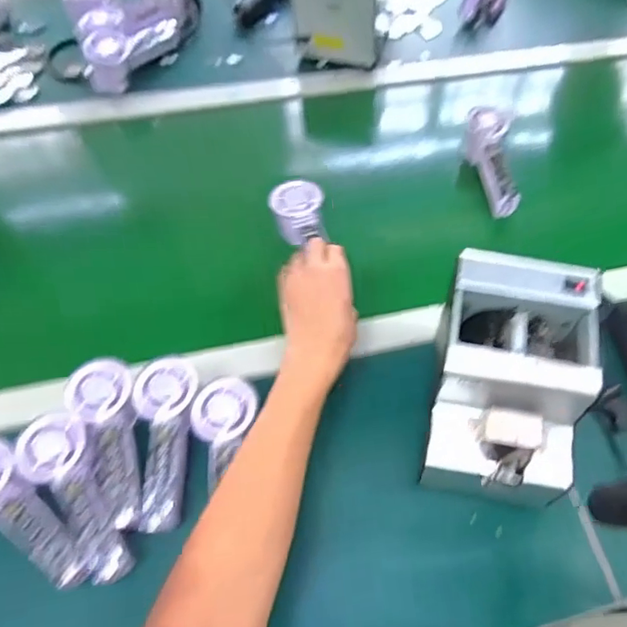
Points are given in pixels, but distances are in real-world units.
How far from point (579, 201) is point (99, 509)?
1.883 m

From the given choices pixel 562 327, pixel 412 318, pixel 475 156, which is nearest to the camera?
pixel 562 327

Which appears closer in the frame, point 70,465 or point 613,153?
point 70,465

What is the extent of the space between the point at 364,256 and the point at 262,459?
18.91 inches

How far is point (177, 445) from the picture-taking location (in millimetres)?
510

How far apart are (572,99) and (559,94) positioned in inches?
1.67

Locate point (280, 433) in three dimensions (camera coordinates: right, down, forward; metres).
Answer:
(-0.024, 0.097, 0.434)

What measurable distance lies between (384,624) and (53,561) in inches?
11.84

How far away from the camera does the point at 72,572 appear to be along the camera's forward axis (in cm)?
46.6

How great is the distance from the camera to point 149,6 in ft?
2.983

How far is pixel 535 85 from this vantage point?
2.538m

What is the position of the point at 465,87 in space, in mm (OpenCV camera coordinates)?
(752, -1099, 2635)

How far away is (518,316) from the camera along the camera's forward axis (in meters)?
0.449

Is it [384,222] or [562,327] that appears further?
[384,222]

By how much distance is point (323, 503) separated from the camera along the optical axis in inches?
21.31

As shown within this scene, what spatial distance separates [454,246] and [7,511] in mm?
641

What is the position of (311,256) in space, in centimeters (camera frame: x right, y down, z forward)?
(0.1, -5.8, 57.5)

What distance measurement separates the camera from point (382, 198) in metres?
0.802

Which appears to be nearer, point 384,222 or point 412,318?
point 412,318

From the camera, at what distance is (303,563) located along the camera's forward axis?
1.703ft

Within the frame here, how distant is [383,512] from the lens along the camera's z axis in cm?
54.0

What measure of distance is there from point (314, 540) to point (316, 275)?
26.5 cm

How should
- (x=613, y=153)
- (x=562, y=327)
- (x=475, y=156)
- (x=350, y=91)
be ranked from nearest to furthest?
(x=562, y=327), (x=475, y=156), (x=350, y=91), (x=613, y=153)
